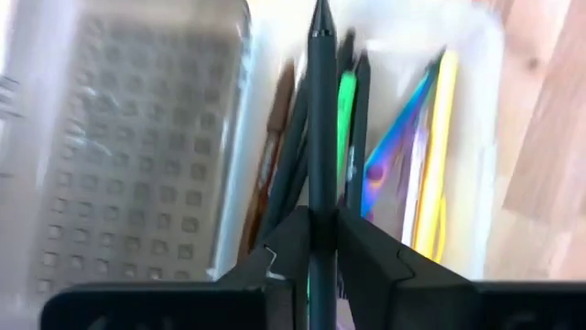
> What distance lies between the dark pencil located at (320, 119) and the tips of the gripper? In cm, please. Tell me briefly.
The gap is 3.7 centimeters.
